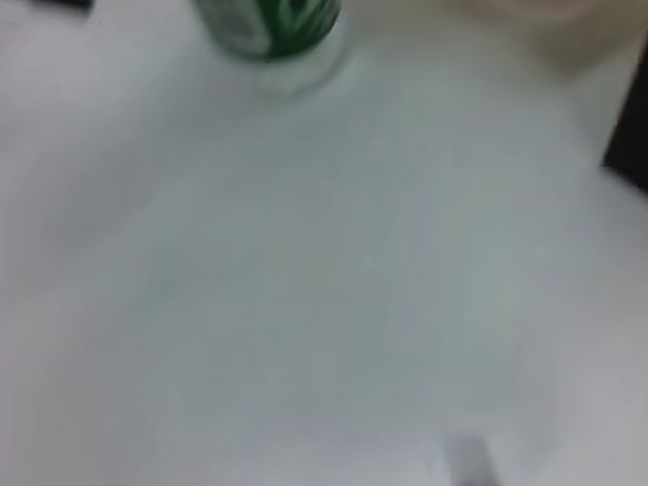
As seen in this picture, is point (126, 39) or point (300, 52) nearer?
point (300, 52)

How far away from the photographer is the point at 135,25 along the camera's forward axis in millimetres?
382

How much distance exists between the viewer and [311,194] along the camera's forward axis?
13.10 inches

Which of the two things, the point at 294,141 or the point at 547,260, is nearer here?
the point at 547,260

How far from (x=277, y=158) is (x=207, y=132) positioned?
3.6cm

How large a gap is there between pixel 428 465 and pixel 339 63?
0.180 meters

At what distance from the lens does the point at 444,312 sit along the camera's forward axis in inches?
11.95

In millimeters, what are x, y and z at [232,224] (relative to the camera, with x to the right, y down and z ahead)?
(-39, -8, 333)

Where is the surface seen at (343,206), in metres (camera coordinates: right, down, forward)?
(0.008, -0.015, 0.328)

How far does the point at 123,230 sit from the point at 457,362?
0.152 metres

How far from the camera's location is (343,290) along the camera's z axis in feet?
1.028

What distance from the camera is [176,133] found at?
35.5cm

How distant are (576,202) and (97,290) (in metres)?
0.199

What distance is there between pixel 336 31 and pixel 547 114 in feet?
0.315

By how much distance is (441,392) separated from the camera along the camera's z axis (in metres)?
0.292

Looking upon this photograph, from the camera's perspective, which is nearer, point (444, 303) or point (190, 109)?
point (444, 303)

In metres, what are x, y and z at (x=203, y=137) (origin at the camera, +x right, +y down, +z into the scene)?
(-0.053, -0.047, 0.352)

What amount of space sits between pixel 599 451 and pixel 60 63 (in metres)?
0.293

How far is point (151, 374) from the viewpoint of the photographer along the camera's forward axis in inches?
12.32

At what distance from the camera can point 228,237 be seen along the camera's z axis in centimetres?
33.1

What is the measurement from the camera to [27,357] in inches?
12.78
